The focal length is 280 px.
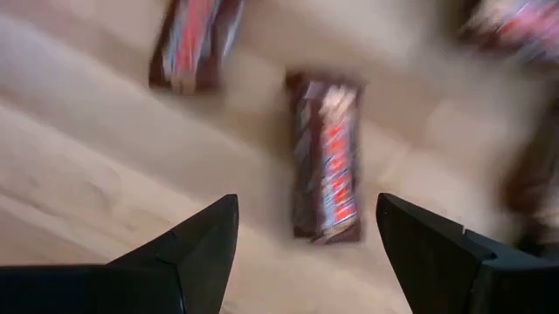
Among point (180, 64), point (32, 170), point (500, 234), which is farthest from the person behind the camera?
point (500, 234)

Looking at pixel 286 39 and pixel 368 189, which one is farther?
pixel 368 189

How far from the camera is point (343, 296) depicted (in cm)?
18.6

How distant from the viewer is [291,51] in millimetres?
153

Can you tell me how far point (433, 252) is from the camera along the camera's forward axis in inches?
2.83

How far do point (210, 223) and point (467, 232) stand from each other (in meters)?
0.068

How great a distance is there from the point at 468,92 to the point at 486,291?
14.4cm

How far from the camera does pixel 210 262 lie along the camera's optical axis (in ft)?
0.246

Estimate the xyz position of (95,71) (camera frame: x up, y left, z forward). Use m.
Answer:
(0.045, 0.099, 0.147)

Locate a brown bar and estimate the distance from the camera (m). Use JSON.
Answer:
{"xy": [325, 170], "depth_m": 0.148}

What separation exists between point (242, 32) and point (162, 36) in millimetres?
40

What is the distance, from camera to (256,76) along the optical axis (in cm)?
15.4

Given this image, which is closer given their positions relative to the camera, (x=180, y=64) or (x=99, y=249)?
(x=180, y=64)

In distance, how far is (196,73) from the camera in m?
0.135

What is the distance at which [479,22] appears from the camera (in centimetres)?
14.3

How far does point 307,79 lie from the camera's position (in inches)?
6.05

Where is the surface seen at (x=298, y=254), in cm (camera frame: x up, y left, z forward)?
(-6.1, -0.8, 17.7)

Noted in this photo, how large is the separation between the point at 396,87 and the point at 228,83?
0.309ft
